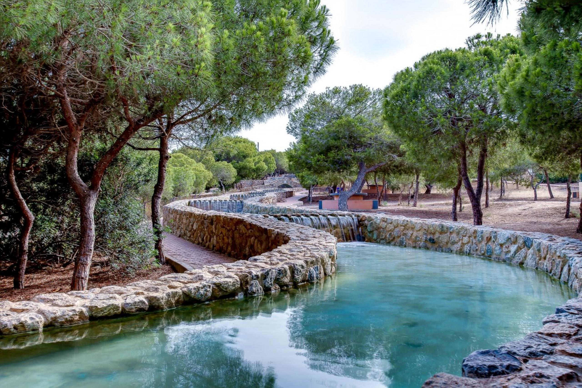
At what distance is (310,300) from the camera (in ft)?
17.0

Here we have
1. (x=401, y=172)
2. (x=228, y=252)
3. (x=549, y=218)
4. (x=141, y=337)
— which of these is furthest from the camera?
(x=401, y=172)

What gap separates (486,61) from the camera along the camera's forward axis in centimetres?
1131

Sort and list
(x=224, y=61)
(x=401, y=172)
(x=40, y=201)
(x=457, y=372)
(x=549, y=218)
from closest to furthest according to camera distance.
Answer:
(x=457, y=372)
(x=224, y=61)
(x=40, y=201)
(x=549, y=218)
(x=401, y=172)

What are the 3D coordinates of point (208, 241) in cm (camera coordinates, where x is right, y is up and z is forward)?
(-240, -137, 1111)

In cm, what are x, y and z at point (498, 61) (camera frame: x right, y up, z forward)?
(601, 384, 1108)

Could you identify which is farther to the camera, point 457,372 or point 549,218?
point 549,218

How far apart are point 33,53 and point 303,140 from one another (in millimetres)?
15617

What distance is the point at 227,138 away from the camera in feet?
54.5

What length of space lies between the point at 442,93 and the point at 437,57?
1127 millimetres

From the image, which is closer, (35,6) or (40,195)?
(35,6)

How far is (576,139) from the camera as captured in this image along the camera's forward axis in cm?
820

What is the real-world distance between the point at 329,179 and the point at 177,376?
19942 millimetres

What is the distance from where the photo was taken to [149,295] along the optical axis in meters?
4.40

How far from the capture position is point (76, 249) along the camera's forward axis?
787cm

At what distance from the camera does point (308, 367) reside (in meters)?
3.25

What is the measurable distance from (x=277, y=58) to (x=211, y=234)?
20.7ft

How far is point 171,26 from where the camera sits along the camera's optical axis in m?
4.56

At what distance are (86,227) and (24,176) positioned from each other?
2463mm

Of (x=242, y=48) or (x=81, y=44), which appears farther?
(x=242, y=48)

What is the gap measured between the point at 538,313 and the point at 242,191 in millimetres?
39468

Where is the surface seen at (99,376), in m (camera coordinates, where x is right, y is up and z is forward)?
(-1.50, -1.43, 3.00)

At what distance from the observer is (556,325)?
126 inches
